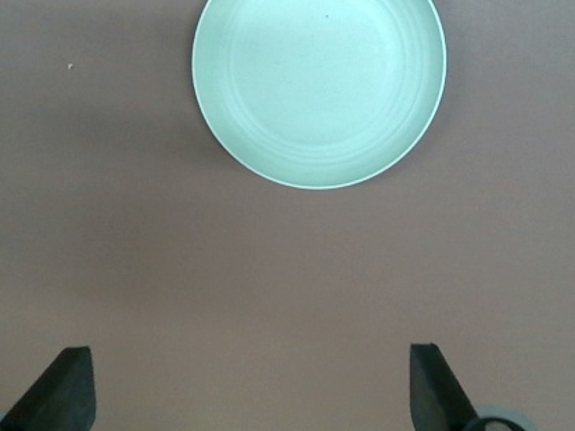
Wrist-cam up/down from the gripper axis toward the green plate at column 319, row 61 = up
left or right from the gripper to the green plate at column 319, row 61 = right
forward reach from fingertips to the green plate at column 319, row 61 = 0.344m
